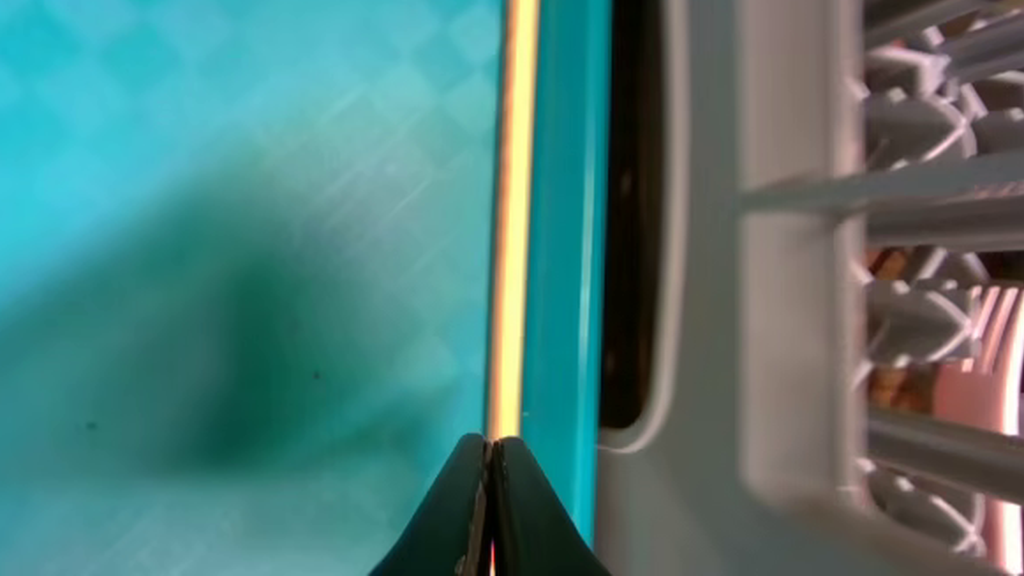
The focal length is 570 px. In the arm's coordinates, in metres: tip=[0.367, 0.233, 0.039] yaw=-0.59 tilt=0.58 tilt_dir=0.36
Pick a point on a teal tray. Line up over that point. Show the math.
Teal tray: pixel (215, 101)
Spot straight below the gripper: (425, 410)
Error right in the image ~ -0.047 m
Error up in the image ~ 0.068 m
Image right, in the arm's axes = (cos(yaw), sin(yaw)) = (cos(-0.59), sin(-0.59)) = (0.831, -0.556)
Image up, in the arm's axes = (-sin(yaw), cos(yaw)) = (0.556, 0.831)
Move = error right * image right + error up * image up = -0.047 * (0.831, -0.556) + 0.068 * (0.556, 0.831) = (-0.001, 0.083) m
Target = tip + move = (0.367, 0.233) + (-0.001, 0.083) = (0.366, 0.316) m
Distance to move = sqrt((-0.001)**2 + 0.083**2) = 0.083 m
Lined up already (within 0.02 m)? 0.083 >= 0.02, so no
